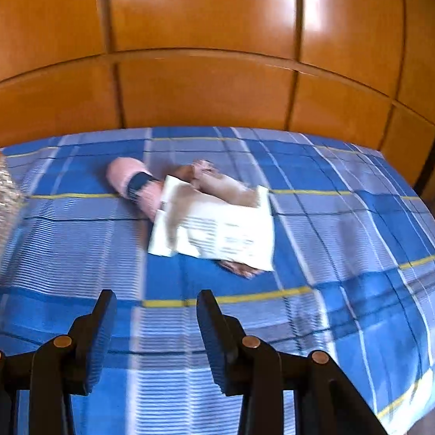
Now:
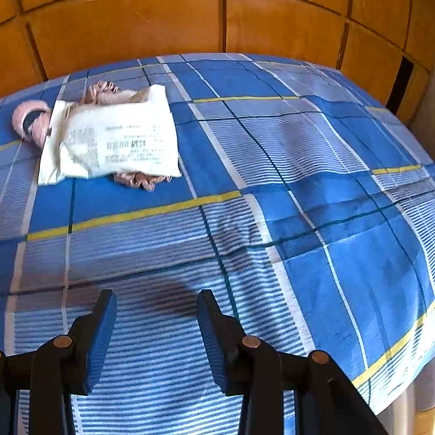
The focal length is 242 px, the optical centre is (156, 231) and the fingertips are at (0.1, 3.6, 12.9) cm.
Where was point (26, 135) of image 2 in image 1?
[127, 195]
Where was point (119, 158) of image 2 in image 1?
[233, 251]
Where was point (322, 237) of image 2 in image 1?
[359, 324]
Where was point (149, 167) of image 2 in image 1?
[253, 262]
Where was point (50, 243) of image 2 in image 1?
[168, 313]
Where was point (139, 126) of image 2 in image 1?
[251, 227]
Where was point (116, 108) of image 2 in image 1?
[235, 207]
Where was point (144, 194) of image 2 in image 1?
[245, 282]
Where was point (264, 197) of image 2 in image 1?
[326, 293]
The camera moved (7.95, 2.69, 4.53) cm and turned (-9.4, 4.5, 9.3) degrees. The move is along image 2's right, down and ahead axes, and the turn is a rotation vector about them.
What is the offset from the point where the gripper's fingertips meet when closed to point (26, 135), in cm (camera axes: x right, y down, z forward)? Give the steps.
In image 1: (127, 195)
Lens distortion: too large to triangulate
Depth by eye ≈ 23.2 cm
Right of the camera ≈ -14.9 cm
Down from the camera ≈ -10.9 cm
Offset = (right, down, depth) − fingertips = (-14.9, -10.9, 23.2) − (0.1, 3.6, 12.9) = (-15.0, -14.5, 10.3) cm
Would the fingertips close on that exact spot? no
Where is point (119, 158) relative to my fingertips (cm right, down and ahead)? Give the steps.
In image 1: (233, 251)
Lens distortion: small
Without the rotation = (233, 251) rotated by (9.4, -4.5, -9.3) degrees = (212, 200)
Shift in x = 212 − 119 = 93 px
Pixels from centre = 212 − 156 = 56 px
Depth = (focal length × move right − pixels from centre × move ahead) / shift = (242 × 7.95 − 56 × 4.53) / 93 = (1923.9 − 253.68) / 93 = 1670.22 / 93 = 18.0 cm
Right of the camera ≈ -2.9 cm
Down from the camera ≈ -5.6 cm
Offset = (right, down, depth) − fingertips = (-2.9, -5.6, 18.0) − (0.1, 3.6, 12.9) = (-3.0, -9.2, 5.1) cm
Would the fingertips close on that exact spot? no
